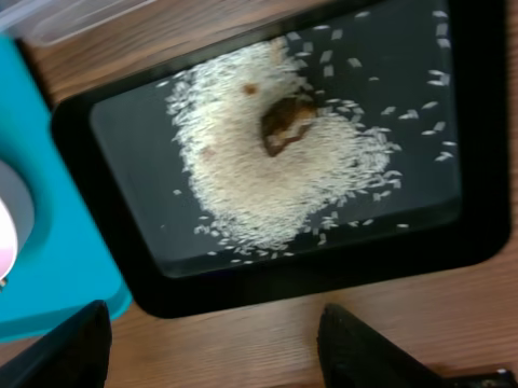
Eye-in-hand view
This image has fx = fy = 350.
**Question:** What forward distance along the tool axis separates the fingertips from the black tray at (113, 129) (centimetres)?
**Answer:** 18.8cm

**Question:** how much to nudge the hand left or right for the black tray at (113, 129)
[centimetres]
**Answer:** Left: 7.6cm

